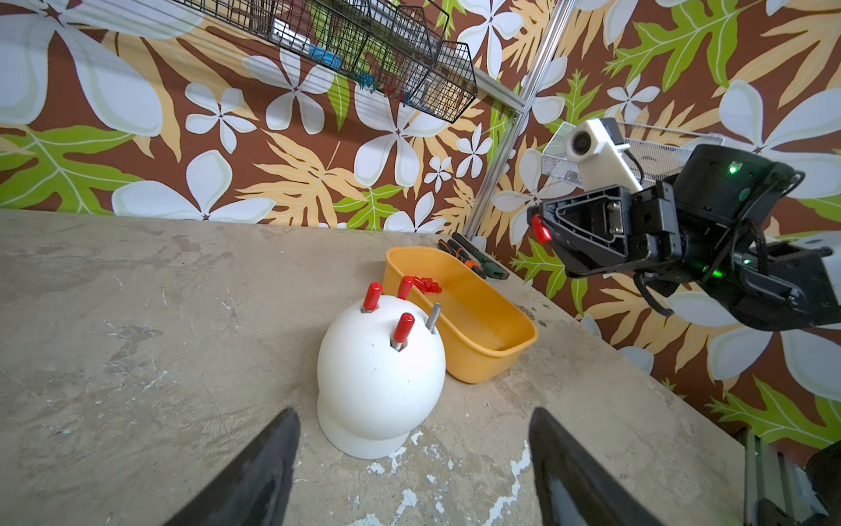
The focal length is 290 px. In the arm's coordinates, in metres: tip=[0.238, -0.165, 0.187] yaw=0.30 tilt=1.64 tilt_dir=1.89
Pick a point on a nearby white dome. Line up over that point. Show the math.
Nearby white dome: at (379, 378)
Spot straight below the gripper: below the image
Offset right in the image ~ 0.002 m
Offset up in the image ~ 0.104 m
Image right, in the arm's axes = (cos(yaw), sin(yaw)) = (cos(0.30), sin(0.30)) = (0.955, 0.296)
Image up, in the arm's axes = (-sin(yaw), cos(yaw)) = (-0.296, 0.955)
Move = offset right * image right + offset up * image up = 0.002 * (0.955, 0.296) + 0.104 * (-0.296, 0.955) = (-0.029, 0.100) m
Goal = tip + move = (0.238, -0.165) + (-0.029, 0.100) = (0.209, -0.065) m
Distance to move = sqrt((-0.029)**2 + 0.100**2) = 0.104 m
Lined up already (within 0.02 m)? 0.104 >= 0.02, so no
